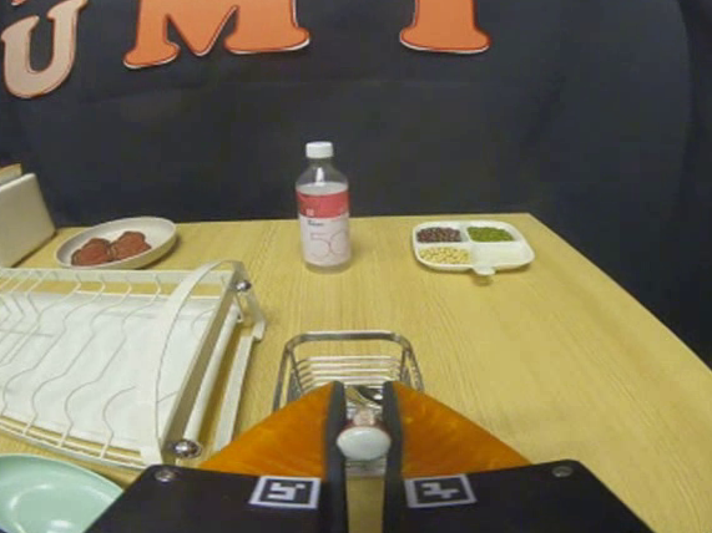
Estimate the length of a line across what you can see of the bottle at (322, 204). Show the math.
Real span ≈ 16.6 cm
Opposite edges: (321, 141), (324, 270)
Span in the image = √((324 − 321)² + (270 − 141)²) = 129 px
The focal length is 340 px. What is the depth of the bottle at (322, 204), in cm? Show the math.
Depth = focal length × real span / span in the image = 340 × 16.6 / 129 = 43.8 cm
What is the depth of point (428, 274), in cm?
44.0
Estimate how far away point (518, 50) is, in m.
0.572
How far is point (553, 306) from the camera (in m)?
0.367
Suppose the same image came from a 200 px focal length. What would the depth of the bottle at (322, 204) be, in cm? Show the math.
Depth = focal length × real span / span in the image = 200 × 16.6 / 129 = 25.7 cm
